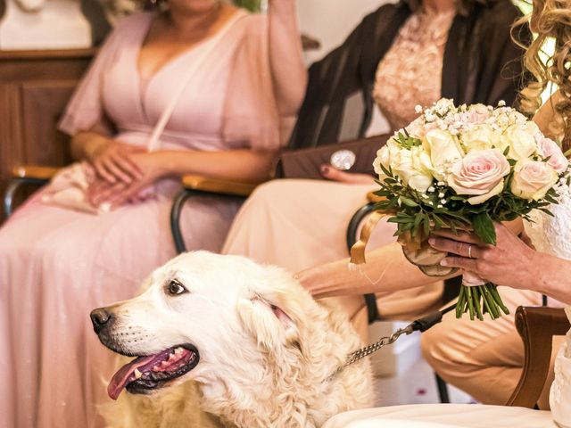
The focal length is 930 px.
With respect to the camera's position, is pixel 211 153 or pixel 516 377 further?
pixel 211 153

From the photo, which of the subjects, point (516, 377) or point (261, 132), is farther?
point (261, 132)

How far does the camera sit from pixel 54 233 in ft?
9.37

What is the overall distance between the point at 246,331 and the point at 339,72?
1472 mm

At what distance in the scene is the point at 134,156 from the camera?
306 cm

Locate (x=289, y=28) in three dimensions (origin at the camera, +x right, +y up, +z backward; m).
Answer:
(0.01, 0.60, -3.02)

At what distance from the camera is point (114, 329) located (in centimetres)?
176

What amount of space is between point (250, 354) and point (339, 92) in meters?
1.45

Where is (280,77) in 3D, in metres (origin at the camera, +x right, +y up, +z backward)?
(-0.02, 0.46, -3.09)

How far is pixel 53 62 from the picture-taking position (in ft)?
12.1

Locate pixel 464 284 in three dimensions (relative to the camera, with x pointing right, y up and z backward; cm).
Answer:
(31, -12, -159)

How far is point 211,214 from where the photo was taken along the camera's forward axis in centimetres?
302

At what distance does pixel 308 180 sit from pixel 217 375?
3.17 feet

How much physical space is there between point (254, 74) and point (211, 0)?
1.02 ft

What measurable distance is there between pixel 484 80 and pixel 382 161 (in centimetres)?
122

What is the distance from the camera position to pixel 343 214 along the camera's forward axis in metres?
2.49

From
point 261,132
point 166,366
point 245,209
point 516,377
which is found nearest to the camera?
point 166,366

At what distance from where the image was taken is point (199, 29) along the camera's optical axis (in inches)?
129

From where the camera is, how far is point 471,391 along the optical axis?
2.29 metres

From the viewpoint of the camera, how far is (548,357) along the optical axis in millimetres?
1819

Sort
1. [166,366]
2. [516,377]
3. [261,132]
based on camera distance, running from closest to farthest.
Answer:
[166,366]
[516,377]
[261,132]

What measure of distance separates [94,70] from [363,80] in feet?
3.44

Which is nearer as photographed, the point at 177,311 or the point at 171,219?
the point at 177,311
